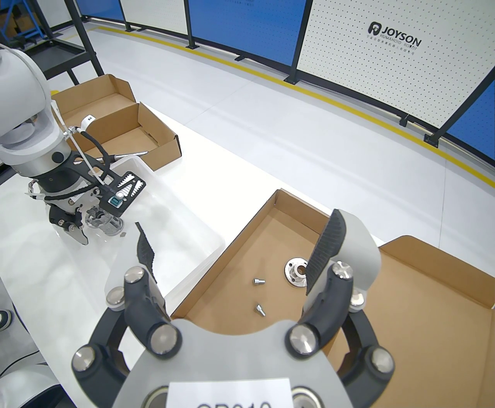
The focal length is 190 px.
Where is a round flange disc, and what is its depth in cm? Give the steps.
Location: (295, 270)
Endpoints: (294, 286), (295, 257)
Span in the image = sqrt((295 - 294)^2 + (286 - 257)^2) = 29 px
Actual span: about 5.1 cm
Distance = focal length * actual span / span in the image = 190 * 5.1 / 29 = 33.4 cm
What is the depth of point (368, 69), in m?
1.263
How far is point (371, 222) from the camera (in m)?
0.949
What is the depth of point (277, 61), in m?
1.537
